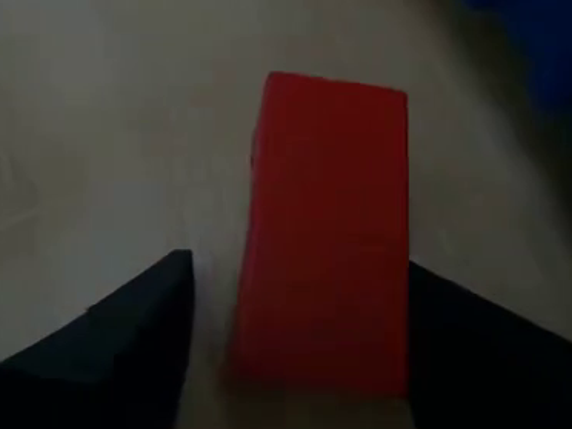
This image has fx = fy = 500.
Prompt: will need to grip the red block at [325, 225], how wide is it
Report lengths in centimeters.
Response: Approx. 2.9 cm.

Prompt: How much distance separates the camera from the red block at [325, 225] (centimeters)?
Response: Approx. 9.2 cm.

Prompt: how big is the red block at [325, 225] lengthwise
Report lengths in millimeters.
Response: Approx. 60 mm.

